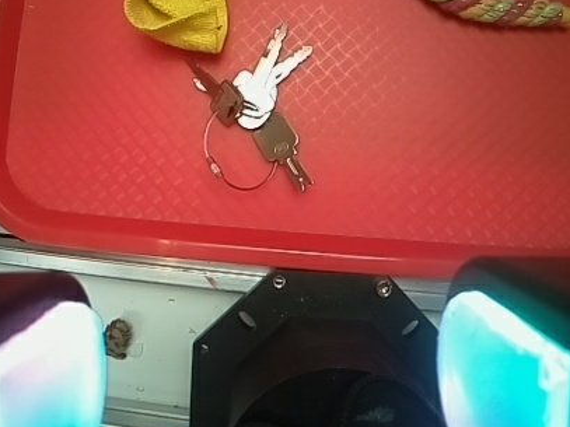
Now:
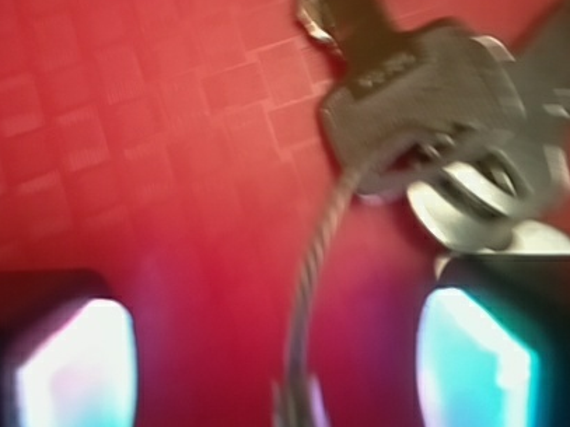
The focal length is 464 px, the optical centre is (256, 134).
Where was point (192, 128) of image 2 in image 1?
[183, 124]
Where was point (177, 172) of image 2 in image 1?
[184, 136]
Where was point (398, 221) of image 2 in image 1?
[240, 126]
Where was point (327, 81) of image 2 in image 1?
[210, 99]
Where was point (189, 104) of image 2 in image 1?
[180, 118]
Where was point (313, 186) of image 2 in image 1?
[216, 126]
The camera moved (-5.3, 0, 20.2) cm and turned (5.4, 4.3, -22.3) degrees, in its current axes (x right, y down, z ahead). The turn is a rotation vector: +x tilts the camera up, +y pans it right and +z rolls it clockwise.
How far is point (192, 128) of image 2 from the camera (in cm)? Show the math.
Same point in image 1: (183, 124)
Lens distortion: small
With the camera's turn undone = (183, 124) rotated by (-5.4, -4.3, 22.3) degrees = (149, 133)
Shift in x = 149 − 192 = -43 px
Pixels from centre = 149 − 256 = -107 px
Depth = (focal length × move right − pixels from centre × move ahead) ÷ shift = (464 × (-5.3) − (-107) × 20.2) ÷ (-43) = (-2459.2 − (-2161.4)) ÷ (-43) = -297.8 ÷ (-43) = 6.9 cm
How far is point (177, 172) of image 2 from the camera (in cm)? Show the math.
Same point in image 1: (184, 136)
Lens distortion: small
With the camera's turn undone = (184, 136) rotated by (-5.4, -4.3, 22.3) degrees = (145, 144)
Shift in x = 145 − 177 = -32 px
Pixels from centre = 145 − 256 = -111 px
Depth = (focal length × move right − pixels from centre × move ahead) ÷ shift = (464 × (-5.3) − (-111) × 20.2) ÷ (-32) = (-2459.2 − (-2242.2)) ÷ (-32) = -217 ÷ (-32) = 6.8 cm
